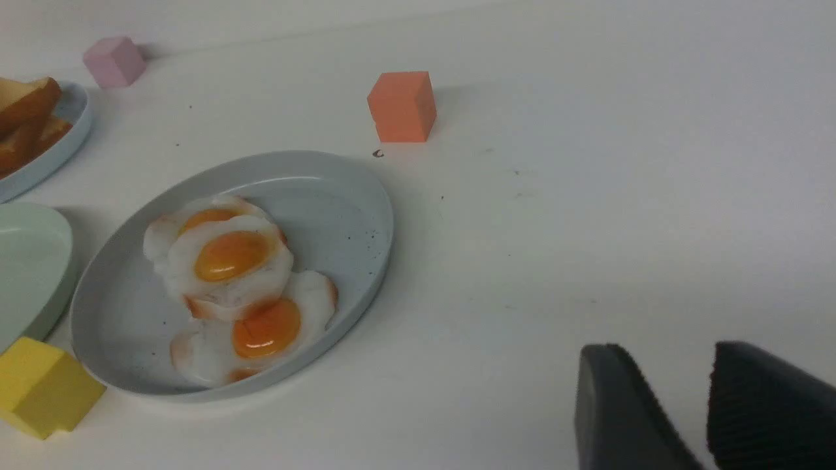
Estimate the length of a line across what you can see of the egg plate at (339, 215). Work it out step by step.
True size ~ 18.3 cm
Opposite edges: (87, 368), (385, 189)
Size in the image = sqrt((385 - 87)**2 + (368 - 189)**2) = 348 px
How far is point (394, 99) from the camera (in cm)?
39.1
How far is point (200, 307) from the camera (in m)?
0.31
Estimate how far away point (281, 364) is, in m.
0.27
